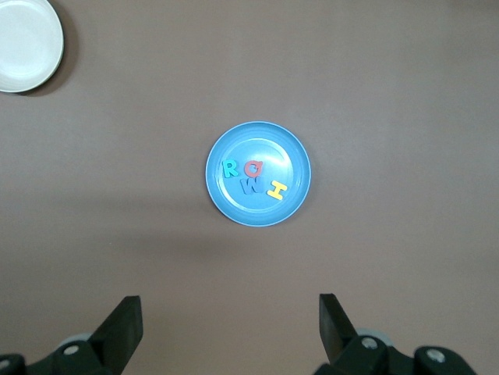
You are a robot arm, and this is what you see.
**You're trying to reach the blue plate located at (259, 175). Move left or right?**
right

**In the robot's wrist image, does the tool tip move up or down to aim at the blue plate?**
up

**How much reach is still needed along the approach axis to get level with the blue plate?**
42.5 cm

